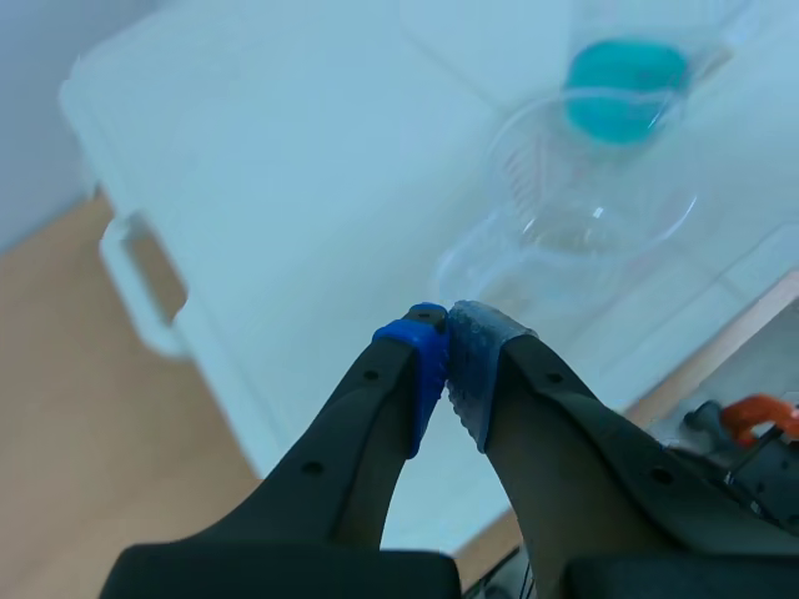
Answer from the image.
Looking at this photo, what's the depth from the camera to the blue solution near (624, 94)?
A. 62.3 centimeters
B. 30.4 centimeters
B.

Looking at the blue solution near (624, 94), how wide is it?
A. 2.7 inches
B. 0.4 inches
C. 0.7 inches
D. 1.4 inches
A.

